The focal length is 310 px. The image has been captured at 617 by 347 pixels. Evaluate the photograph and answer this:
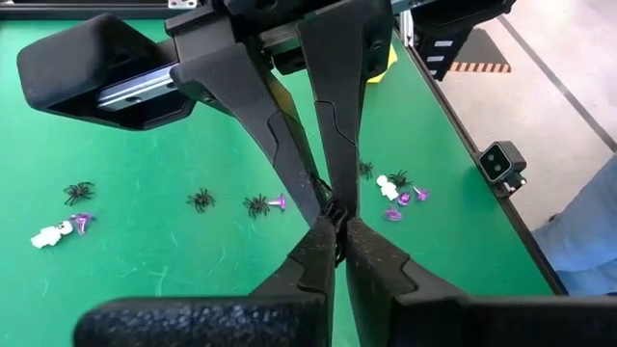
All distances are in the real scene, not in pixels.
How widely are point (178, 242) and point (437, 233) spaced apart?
314 millimetres

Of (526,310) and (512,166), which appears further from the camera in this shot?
(512,166)

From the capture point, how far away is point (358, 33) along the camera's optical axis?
97mm

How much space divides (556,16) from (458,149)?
2.977 m

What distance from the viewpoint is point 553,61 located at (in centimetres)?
216.6

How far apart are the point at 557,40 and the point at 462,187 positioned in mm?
2701

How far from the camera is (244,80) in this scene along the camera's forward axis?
10.5cm

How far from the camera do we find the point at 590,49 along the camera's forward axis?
7.559 feet

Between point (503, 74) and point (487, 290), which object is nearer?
point (487, 290)

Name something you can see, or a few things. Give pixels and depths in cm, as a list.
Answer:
- tiny dark trinket (334, 209): 11.2 cm

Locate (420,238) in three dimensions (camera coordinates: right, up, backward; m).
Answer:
(0.138, -0.078, -0.391)

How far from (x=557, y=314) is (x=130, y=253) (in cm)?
38.5

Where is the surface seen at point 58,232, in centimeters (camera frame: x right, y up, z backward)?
(-27.5, -6.2, -33.6)

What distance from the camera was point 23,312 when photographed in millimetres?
298

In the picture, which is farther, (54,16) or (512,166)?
(54,16)

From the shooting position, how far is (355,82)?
0.103 meters

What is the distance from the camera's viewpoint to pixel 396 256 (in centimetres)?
7.5

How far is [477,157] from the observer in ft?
1.552
